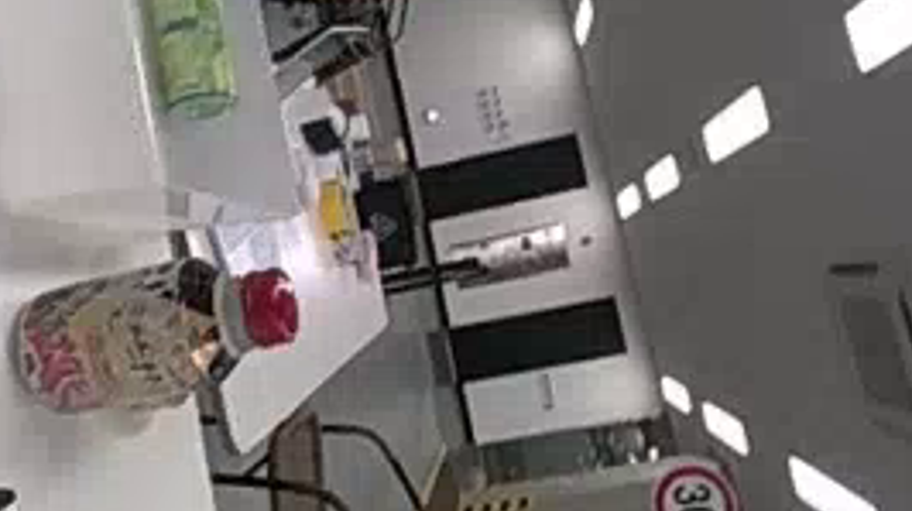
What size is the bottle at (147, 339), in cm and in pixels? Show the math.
Actual span ≈ 13.5 cm
Edge pixels: (18, 369), (295, 306)
Span in the image = √((295 − 18)² + (369 − 306)²) = 284 px
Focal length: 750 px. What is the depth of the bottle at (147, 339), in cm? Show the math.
Depth = focal length × actual span ÷ span in the image = 750 × 13.5 ÷ 284 = 35.7 cm
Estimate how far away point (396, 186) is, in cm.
201.6
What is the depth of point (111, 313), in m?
0.35
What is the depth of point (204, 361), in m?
0.35
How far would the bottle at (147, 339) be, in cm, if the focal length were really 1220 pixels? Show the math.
Depth = focal length × actual span ÷ span in the image = 1220 × 13.5 ÷ 284 = 58.0 cm
